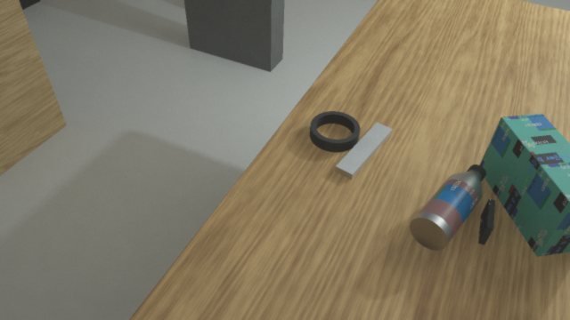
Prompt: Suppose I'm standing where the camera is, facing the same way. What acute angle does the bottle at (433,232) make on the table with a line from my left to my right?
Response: 49 deg

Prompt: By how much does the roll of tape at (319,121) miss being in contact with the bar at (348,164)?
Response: 0.2 inches

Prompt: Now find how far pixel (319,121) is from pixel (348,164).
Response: 5.0 inches

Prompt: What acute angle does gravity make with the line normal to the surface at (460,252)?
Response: 0 deg

